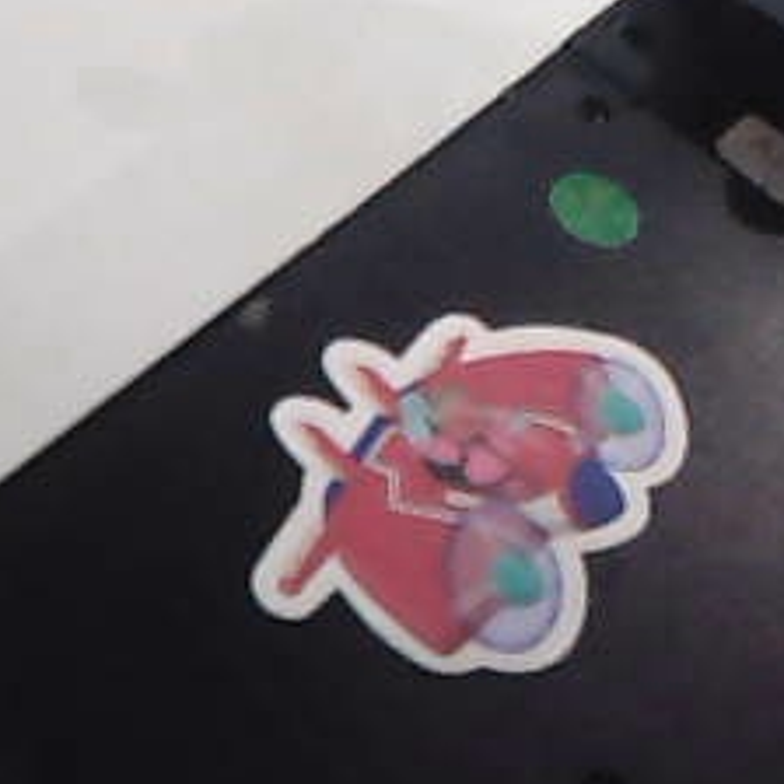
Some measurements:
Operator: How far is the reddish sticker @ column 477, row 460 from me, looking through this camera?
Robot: 15.4 cm
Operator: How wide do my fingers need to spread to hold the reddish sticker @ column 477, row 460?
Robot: 3.4 cm
